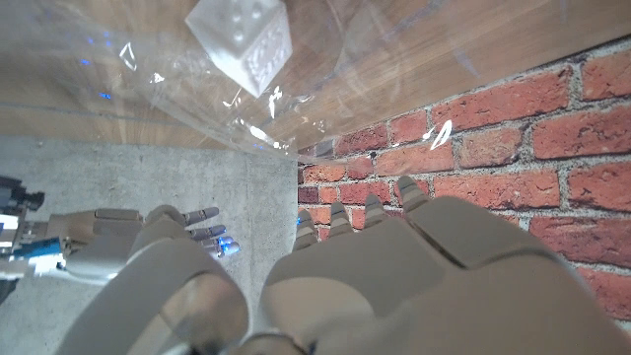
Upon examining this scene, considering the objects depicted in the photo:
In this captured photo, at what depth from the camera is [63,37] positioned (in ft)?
0.73

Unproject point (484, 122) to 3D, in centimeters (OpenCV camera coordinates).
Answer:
(31.3, -10.0, 39.6)

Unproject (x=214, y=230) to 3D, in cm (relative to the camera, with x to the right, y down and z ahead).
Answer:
(-15.6, 7.0, 35.6)

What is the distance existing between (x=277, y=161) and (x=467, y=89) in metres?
0.66

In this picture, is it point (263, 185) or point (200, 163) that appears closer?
point (200, 163)

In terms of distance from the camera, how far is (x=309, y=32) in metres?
0.24

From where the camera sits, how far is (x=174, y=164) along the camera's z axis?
666 millimetres

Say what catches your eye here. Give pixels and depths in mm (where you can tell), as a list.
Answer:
- cellophane (148, 89): 330 mm
- block (242, 41)

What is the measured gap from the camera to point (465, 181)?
0.42 m

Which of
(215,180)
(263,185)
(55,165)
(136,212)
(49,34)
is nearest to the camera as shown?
(49,34)

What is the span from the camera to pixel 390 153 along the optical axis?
544 millimetres

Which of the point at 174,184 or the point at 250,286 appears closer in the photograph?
the point at 174,184

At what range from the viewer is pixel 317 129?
0.60m

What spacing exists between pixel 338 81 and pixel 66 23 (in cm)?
30.6

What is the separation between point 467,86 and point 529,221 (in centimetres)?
23.1

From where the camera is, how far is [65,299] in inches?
20.59

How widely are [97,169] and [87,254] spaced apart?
17.59 inches

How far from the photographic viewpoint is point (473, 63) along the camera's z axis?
322mm
